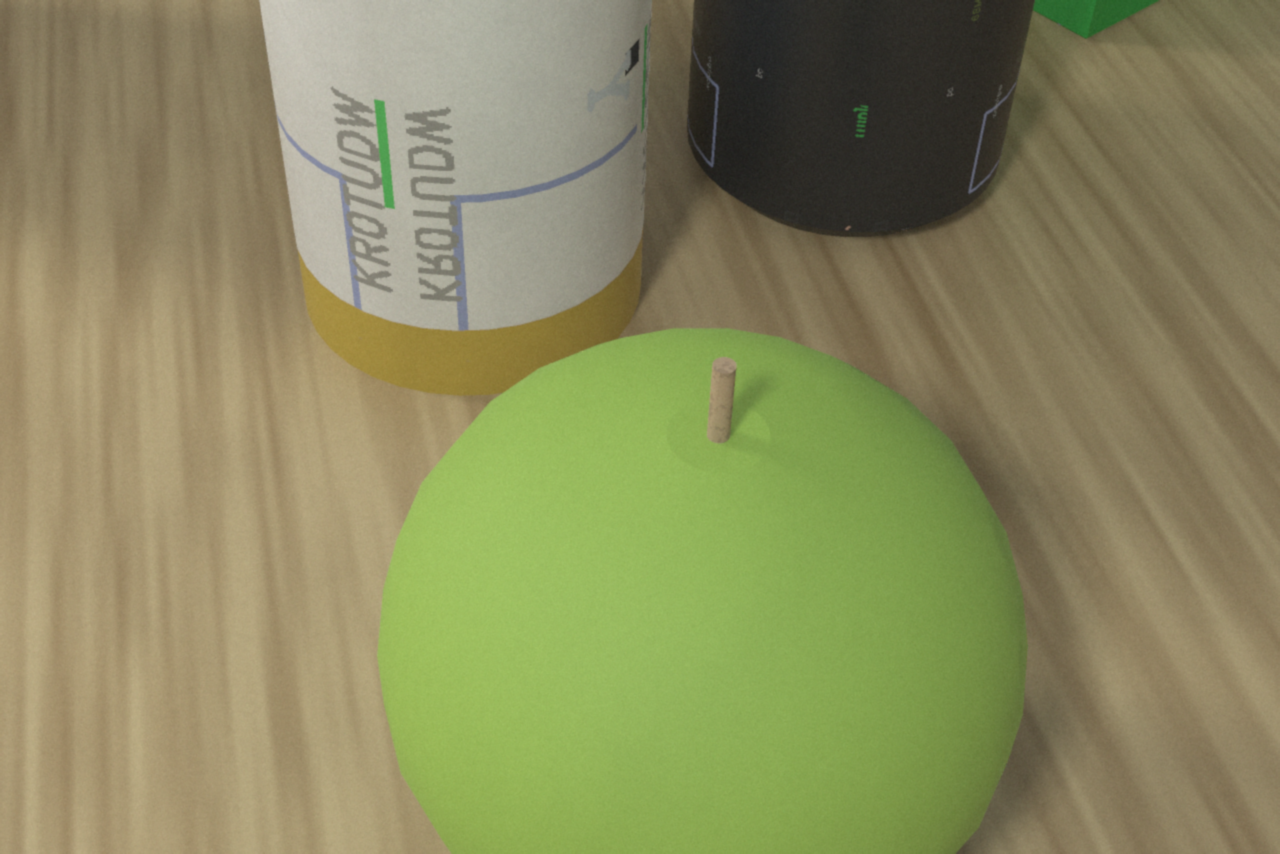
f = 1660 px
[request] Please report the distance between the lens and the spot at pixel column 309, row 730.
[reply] I'd say 9.2 inches.
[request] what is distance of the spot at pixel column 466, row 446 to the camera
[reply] Around 7.5 inches.
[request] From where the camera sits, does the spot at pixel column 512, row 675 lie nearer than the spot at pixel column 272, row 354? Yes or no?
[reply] yes
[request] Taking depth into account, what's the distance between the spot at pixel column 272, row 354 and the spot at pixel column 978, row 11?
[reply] 5.3 inches
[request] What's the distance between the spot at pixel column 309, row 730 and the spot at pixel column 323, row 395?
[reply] Around 2.7 inches.
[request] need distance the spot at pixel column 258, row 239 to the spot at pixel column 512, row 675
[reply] The distance is about 6.5 inches.
